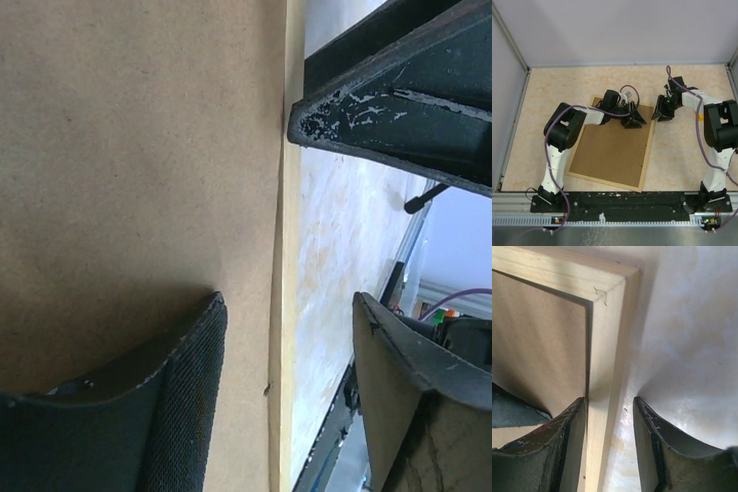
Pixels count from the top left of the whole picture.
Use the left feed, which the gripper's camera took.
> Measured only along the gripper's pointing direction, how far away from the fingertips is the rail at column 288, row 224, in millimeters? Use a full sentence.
Along the tool axis, the rail at column 288, row 224 sits beyond the tool tip by 47 mm.
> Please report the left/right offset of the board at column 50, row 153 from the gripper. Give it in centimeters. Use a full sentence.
Measured left/right from the fingertips, the board at column 50, row 153 sits 4.4 cm left.
